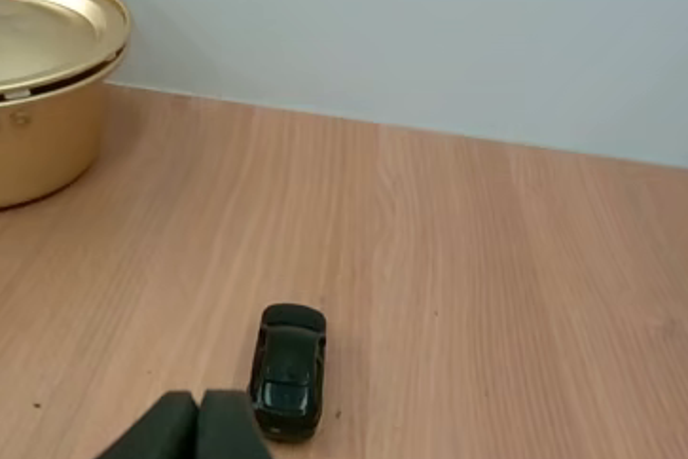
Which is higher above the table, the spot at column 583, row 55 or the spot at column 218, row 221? the spot at column 583, row 55
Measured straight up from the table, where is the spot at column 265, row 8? ~6.6 cm
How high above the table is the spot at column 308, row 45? ~4.5 cm
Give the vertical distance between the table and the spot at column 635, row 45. ~7.5 cm
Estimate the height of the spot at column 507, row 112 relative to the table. ~2.0 cm
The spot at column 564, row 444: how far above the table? ~0.0 cm
